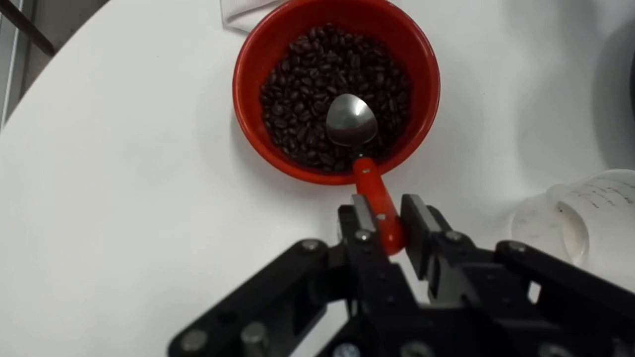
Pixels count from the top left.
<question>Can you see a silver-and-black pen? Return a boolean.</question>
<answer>false</answer>
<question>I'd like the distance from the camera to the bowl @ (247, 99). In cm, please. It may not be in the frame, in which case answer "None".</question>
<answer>29 centimetres</answer>
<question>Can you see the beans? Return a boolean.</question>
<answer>true</answer>
